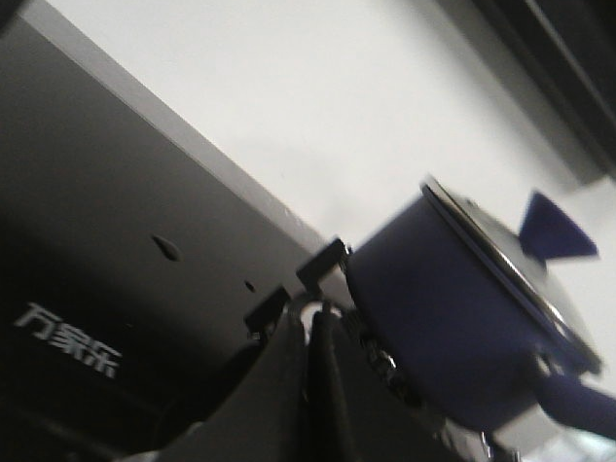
(1) What's the depth of the surface at [407, 126] in this frame?
Solution: 545 millimeters
(2) What's the depth of the surface at [529, 310] in this frame?
Solution: 270 millimeters
(3) What's the depth of the surface at [229, 420] in this frame?
Solution: 70 millimeters
(4) What's the depth of the surface at [501, 245] in this frame?
Solution: 288 millimeters
(5) What's the depth of the surface at [492, 20] in this frame?
Solution: 447 millimeters
